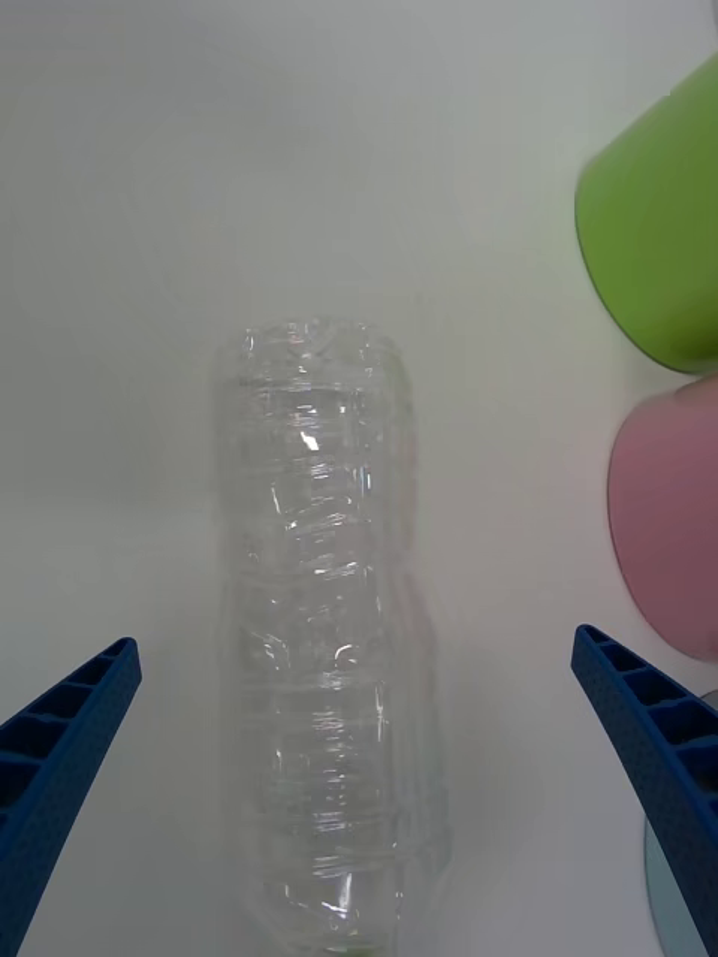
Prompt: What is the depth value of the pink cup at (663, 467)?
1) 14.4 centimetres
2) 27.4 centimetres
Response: 2

